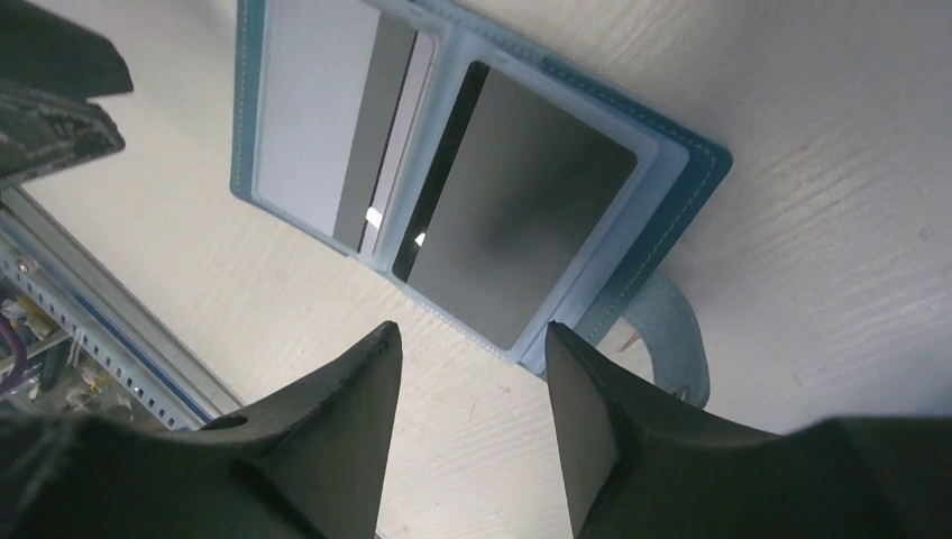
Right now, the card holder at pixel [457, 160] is 5.5 cm from the gripper tips.
